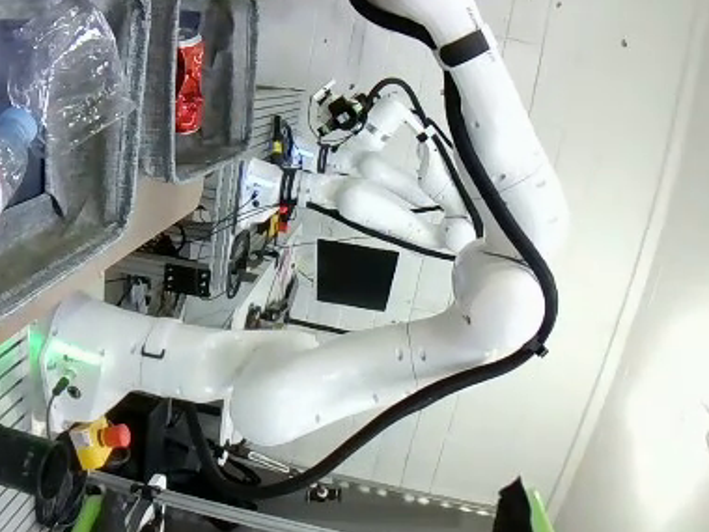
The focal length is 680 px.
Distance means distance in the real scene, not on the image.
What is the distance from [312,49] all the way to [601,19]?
160.4 cm

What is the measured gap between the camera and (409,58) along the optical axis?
141.21 inches

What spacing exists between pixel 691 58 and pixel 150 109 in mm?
3557

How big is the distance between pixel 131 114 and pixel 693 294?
3.048m

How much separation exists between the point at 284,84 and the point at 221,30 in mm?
2925

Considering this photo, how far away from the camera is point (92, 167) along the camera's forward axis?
57.5cm

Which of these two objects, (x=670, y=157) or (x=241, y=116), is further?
(x=670, y=157)

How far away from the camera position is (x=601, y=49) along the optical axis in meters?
3.435

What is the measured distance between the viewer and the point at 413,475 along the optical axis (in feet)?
14.032

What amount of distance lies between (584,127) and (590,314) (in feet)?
3.489

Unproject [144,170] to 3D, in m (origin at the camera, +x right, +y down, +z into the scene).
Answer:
(-0.214, -0.101, 0.672)

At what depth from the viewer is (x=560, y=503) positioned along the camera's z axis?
4.020m

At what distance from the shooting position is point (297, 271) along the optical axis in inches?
128.59

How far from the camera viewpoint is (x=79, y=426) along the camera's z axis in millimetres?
965

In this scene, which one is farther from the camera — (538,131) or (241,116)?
(538,131)

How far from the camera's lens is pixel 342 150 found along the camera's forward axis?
2.143 meters

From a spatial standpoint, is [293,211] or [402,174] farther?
[293,211]

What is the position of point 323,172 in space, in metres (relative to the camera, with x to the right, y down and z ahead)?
(-0.100, -0.316, 2.277)

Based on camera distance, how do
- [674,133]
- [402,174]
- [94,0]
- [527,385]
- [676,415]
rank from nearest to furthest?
[94,0] < [402,174] < [676,415] < [674,133] < [527,385]

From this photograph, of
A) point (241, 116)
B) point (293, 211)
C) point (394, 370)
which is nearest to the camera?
point (394, 370)

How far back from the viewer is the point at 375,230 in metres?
2.085

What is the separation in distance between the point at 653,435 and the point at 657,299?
753 millimetres

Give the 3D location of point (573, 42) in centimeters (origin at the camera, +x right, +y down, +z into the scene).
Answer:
(120.9, -122.5, 344.5)
